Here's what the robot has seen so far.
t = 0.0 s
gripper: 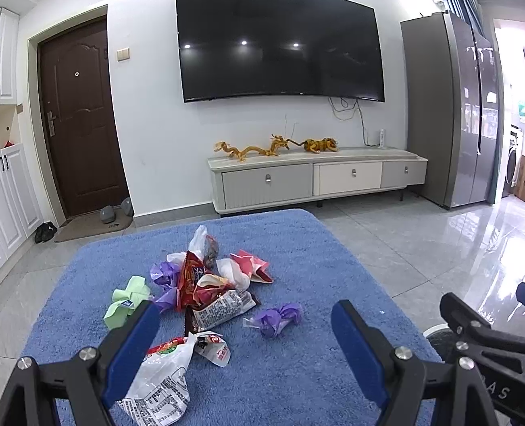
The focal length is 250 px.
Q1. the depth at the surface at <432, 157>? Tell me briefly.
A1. It's 1.77 metres away.

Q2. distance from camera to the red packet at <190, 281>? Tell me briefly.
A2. About 0.32 metres from the camera.

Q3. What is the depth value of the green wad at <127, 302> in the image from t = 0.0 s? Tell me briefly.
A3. 0.29 metres from the camera.

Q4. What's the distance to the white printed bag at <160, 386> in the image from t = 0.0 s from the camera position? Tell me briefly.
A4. I'd estimate 0.19 metres.

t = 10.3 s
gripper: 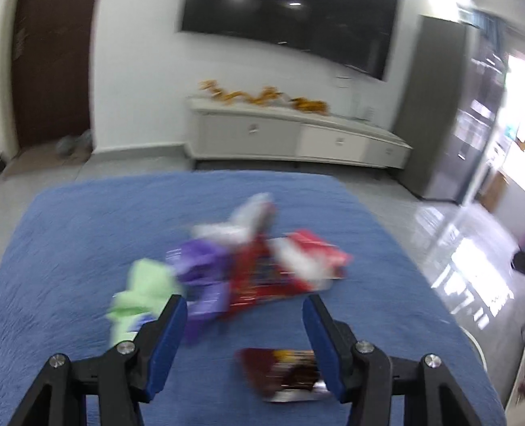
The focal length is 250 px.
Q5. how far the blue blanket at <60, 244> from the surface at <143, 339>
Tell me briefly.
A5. About 0.25 metres.

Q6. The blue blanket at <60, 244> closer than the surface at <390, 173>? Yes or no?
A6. Yes.

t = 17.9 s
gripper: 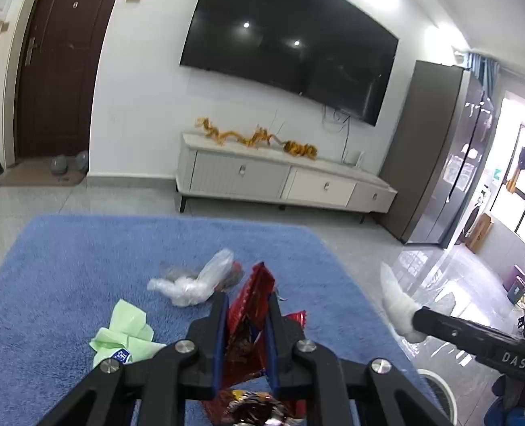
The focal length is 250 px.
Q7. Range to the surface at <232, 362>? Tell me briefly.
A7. 0.10 metres or so.

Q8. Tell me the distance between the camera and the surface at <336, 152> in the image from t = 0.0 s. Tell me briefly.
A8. That's 1.69 metres.

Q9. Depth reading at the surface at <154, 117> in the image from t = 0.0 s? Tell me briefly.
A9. I'd estimate 1.43 metres.

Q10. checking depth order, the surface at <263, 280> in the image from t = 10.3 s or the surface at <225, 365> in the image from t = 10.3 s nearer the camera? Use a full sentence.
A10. The surface at <225, 365> in the image from t = 10.3 s is closer to the camera.

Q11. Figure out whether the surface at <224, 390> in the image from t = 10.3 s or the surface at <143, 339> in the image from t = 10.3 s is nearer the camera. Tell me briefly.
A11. the surface at <143, 339> in the image from t = 10.3 s

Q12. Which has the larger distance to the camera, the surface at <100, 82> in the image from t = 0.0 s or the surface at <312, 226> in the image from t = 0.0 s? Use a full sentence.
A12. My answer is the surface at <100, 82> in the image from t = 0.0 s.

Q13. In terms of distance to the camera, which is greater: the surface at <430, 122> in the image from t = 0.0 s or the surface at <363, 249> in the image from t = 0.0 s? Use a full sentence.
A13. My answer is the surface at <430, 122> in the image from t = 0.0 s.

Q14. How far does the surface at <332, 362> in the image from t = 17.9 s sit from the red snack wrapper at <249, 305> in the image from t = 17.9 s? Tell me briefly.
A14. Somewhere around 0.05 metres.

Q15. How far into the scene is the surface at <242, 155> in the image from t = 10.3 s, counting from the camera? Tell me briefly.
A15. I'd say 1.39 metres.

